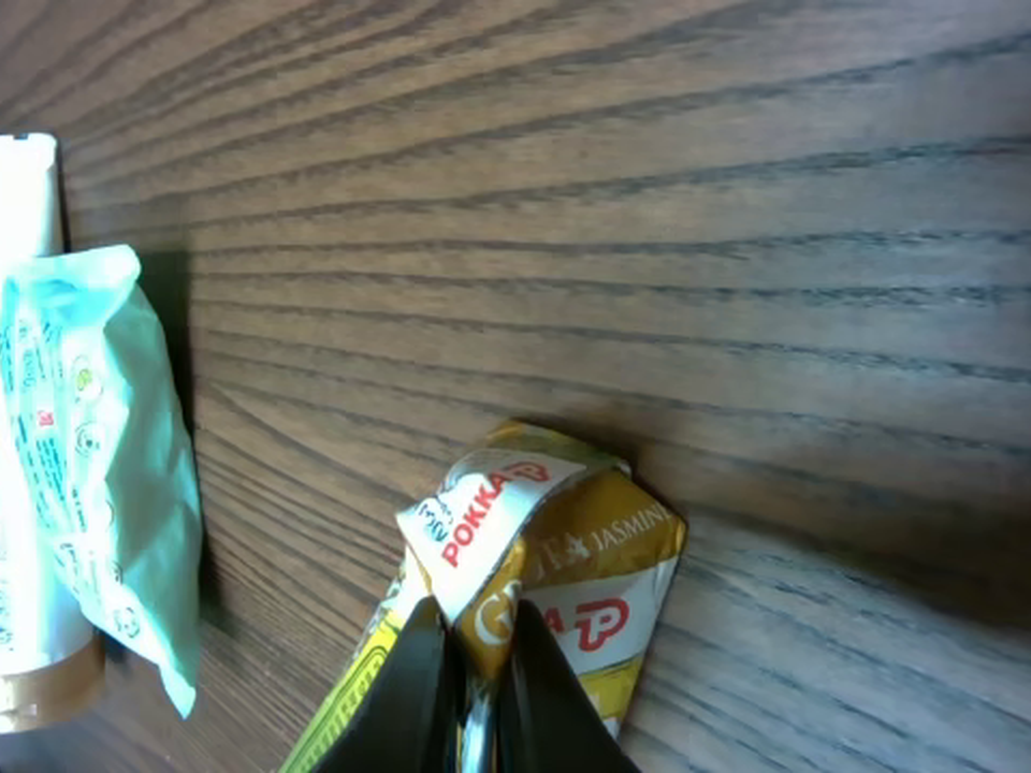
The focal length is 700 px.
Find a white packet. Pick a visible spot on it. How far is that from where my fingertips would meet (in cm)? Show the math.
Where the fingertips would meet: at (475, 639), depth ≈ 9.5 cm
White packet: at (104, 447), depth ≈ 18.7 cm
Ahead = object depth − fingertip depth = 18.7 − 9.5 = 9.2 cm
Right of the fingertips ≈ -10.0 cm
Down from the fingertips ≈ -1.7 cm
Total distance = √(ahead² + right² + down²) = √(9.2² + (-10.0)² + (-1.7)²) = 13.7 cm
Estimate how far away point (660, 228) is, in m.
0.102
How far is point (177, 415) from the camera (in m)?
0.198
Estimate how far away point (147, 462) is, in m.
0.195
